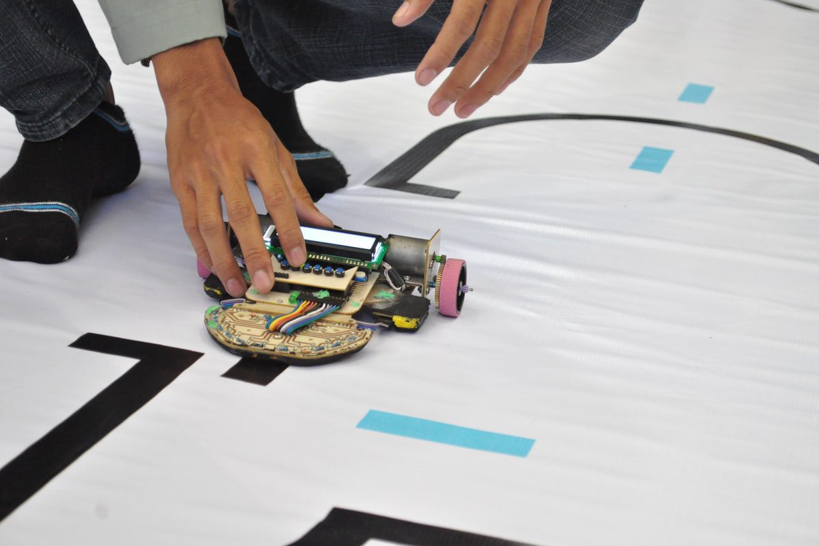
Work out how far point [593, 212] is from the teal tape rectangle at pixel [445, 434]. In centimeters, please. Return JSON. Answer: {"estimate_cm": 40.3}
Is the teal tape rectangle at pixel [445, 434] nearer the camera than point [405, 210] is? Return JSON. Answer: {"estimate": true}
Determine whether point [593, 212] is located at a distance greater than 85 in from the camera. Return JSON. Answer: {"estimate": false}
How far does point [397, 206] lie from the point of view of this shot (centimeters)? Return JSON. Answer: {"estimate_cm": 126.7}
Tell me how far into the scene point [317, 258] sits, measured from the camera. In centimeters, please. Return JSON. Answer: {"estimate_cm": 104.8}
